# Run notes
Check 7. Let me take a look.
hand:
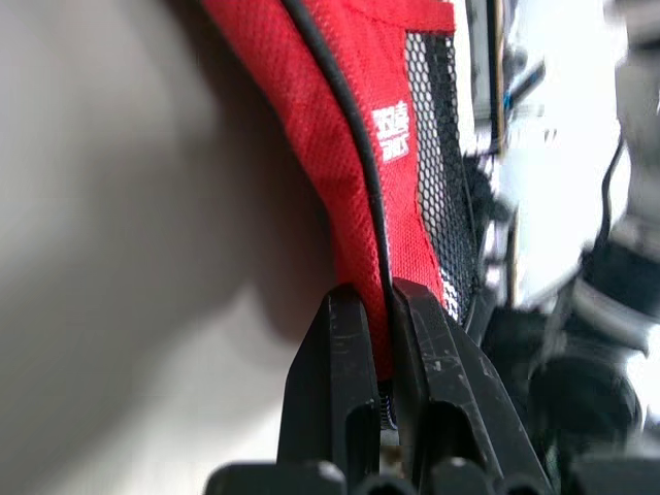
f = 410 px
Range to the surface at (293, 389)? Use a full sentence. The z-distance from the camera to the surface at (293, 389) is 0.063 m.
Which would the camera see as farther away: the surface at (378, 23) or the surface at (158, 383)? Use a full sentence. Of the surface at (378, 23) and the surface at (158, 383), the camera is farther from the surface at (378, 23).
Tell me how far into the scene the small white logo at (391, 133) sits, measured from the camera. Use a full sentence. The photo places the small white logo at (391, 133) at a depth of 0.116 m.
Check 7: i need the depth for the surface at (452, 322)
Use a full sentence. The surface at (452, 322) lies at roughly 0.075 m from the camera.
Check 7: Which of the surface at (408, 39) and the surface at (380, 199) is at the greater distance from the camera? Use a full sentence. Comparing the surface at (408, 39) with the surface at (380, 199), the object at greater depth is the surface at (408, 39).
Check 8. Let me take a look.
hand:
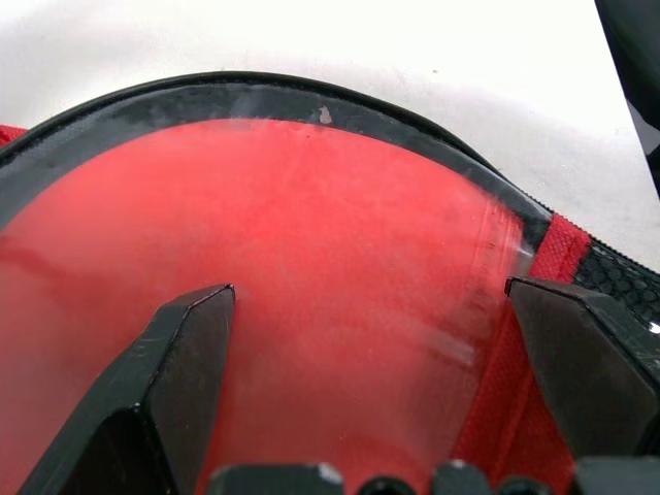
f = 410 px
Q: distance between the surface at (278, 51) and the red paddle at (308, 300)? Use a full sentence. The segment joining the surface at (278, 51) and the red paddle at (308, 300) has a length of 0.122 m.
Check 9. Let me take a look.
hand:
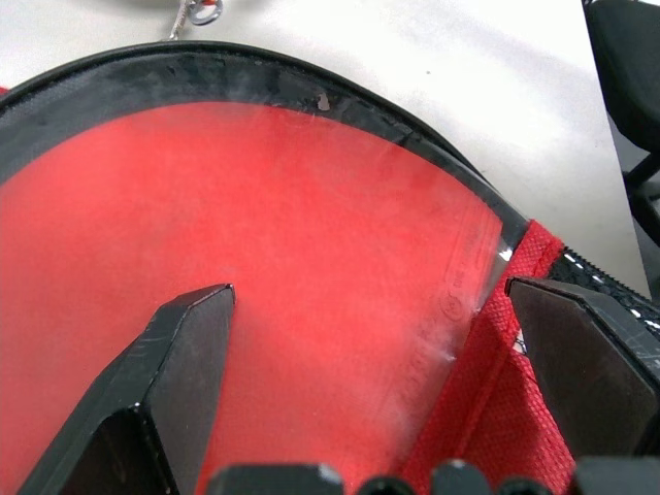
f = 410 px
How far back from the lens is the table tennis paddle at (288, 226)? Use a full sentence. The range from the camera to the table tennis paddle at (288, 226) is 0.120 m.
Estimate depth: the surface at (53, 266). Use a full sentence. The z-distance from the camera to the surface at (53, 266) is 0.104 m.
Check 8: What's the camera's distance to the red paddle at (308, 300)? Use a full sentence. Seen from the camera, the red paddle at (308, 300) lies at a depth of 0.110 m.
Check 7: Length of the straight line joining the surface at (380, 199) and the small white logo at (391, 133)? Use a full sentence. The estimated distance from the small white logo at (391, 133) to the surface at (380, 199) is 0.045 m.
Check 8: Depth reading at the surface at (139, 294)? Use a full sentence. The depth at the surface at (139, 294) is 0.109 m.
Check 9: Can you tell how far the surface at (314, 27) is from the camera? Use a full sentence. The surface at (314, 27) is at a depth of 0.201 m.
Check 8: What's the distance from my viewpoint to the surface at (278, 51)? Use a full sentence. From where the picture was taken, the surface at (278, 51) is about 0.177 m away.
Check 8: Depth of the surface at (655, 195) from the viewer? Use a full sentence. The distance between the lens and the surface at (655, 195) is 0.147 m.
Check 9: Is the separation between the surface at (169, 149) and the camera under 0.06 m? no
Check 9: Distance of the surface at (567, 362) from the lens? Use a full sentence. The distance between the lens and the surface at (567, 362) is 0.079 m.
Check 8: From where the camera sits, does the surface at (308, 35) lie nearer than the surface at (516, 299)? no
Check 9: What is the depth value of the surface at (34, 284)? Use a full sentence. Looking through the camera, the surface at (34, 284) is about 0.101 m away.
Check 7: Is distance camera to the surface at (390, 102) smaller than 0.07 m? no
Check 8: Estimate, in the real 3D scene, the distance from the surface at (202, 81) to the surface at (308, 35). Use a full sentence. In the real scene, the surface at (202, 81) and the surface at (308, 35) are separated by 0.064 m, point to point.
